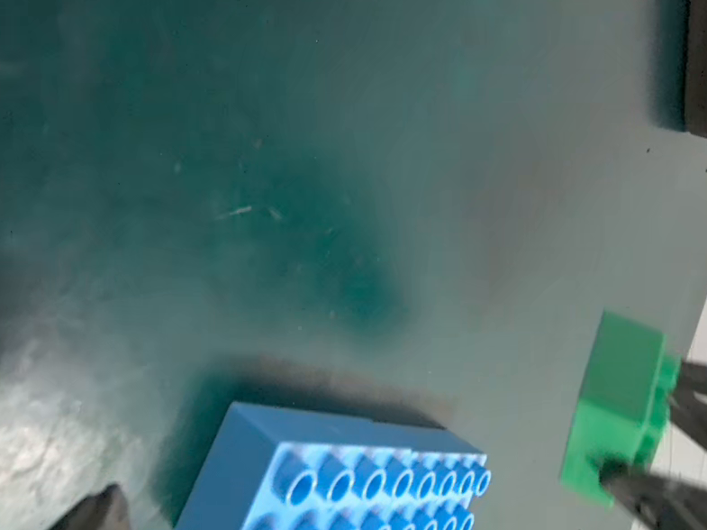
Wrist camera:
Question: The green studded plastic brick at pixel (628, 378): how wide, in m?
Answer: About 0.027 m

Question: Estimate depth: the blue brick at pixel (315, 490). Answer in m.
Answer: About 0.146 m

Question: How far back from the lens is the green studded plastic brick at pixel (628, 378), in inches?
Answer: About 6.8 in

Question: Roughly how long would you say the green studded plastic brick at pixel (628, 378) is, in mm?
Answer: About 52 mm

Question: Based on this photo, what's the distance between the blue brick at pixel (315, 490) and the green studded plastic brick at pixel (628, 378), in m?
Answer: About 0.091 m

